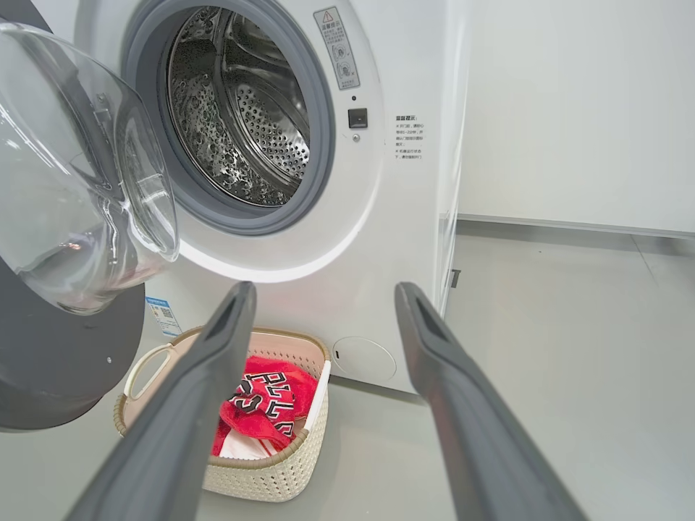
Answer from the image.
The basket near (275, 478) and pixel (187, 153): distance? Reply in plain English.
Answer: Pixel (187, 153) lies at a distance from the basket near (275, 478) of about 505 mm.
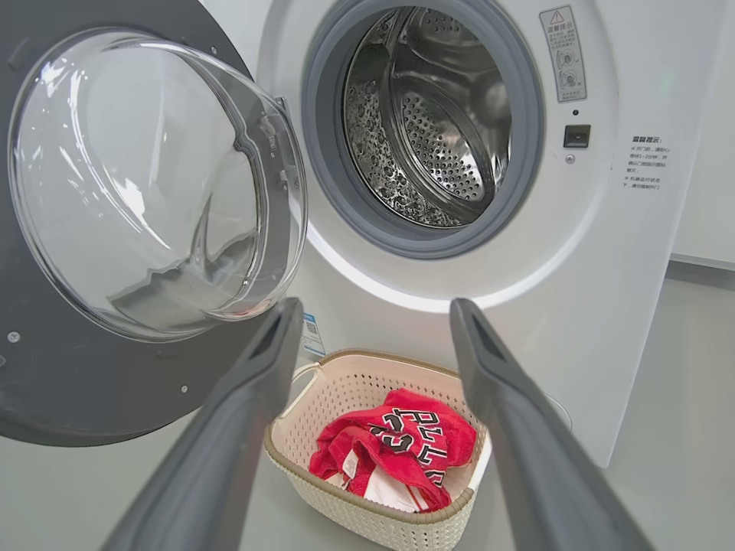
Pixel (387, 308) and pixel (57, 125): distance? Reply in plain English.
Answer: Pixel (57, 125) lies at a distance from pixel (387, 308) of about 463 mm.
